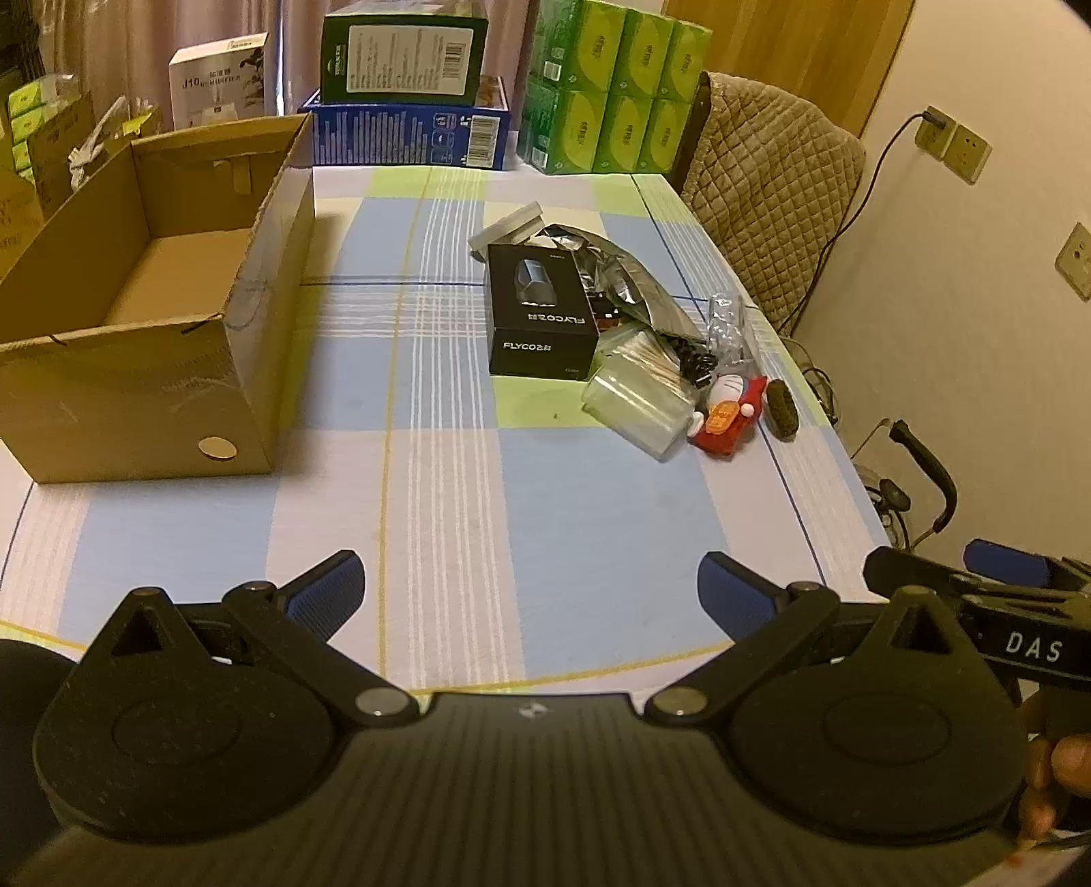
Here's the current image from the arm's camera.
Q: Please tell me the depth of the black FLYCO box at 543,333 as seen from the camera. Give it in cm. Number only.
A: 36.5
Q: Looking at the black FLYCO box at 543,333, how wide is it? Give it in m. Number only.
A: 0.082
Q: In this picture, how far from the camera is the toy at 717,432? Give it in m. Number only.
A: 0.350
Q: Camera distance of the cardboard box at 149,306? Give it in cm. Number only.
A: 36.9
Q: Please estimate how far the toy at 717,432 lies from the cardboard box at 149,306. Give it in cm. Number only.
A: 50.9
